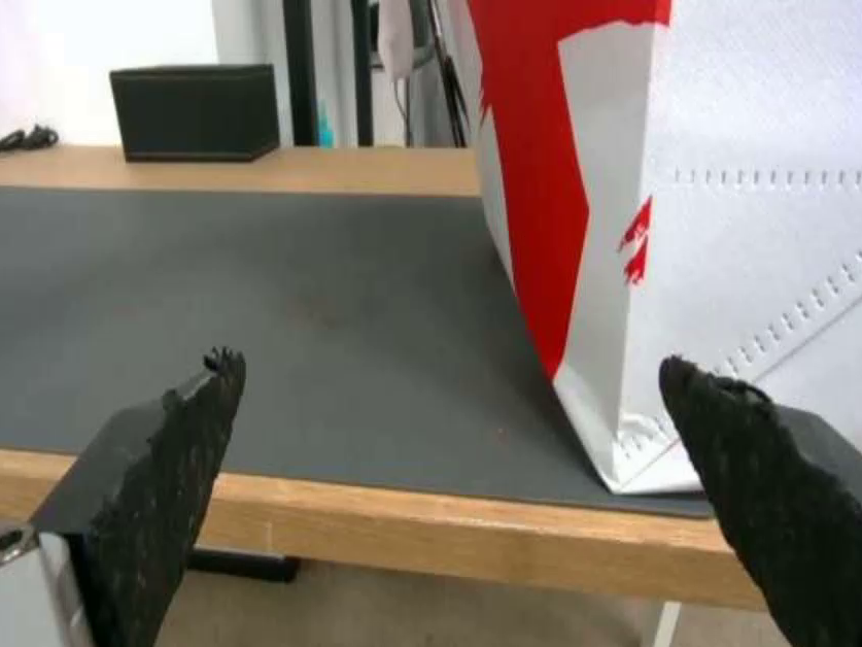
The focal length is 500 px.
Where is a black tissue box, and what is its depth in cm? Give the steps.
Position in the image: (194, 111)
Edges: (117, 116), (277, 111)
Apparent span = sqrt((277 - 117)^2 + (116 - 111)^2) = 160 px
Real span ≈ 23.2 cm
Distance from the camera = focal length * real span / apparent span = 500 * 23.2 / 160 = 72.5 cm
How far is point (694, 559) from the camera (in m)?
0.218
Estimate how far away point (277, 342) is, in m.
0.327
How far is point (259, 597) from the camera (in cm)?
113.1
